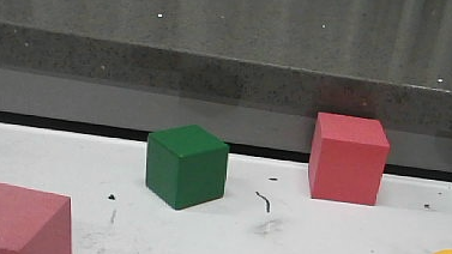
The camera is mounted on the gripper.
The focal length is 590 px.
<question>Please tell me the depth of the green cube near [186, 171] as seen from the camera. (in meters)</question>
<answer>Around 0.461 meters</answer>
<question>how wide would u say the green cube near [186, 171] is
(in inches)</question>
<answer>Around 2.6 inches</answer>
